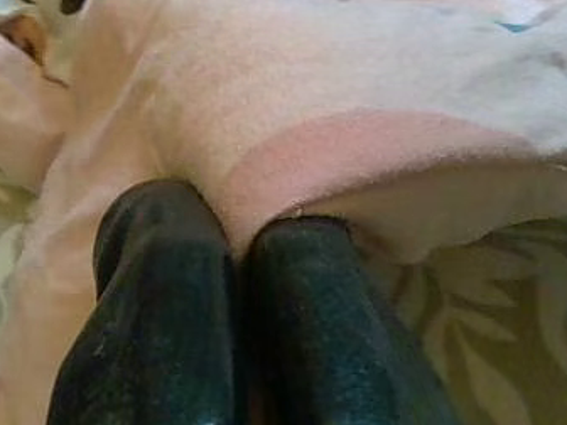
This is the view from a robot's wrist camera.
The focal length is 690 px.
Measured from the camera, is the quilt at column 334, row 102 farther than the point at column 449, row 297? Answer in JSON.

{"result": false}

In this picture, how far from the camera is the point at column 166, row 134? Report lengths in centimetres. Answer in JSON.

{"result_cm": 10.0}

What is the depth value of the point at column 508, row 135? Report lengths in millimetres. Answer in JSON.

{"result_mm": 102}

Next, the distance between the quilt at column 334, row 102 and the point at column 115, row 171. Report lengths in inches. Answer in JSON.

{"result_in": 1.9}

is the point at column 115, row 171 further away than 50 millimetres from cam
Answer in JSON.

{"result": true}

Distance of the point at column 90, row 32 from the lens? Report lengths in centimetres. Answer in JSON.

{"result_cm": 16.2}

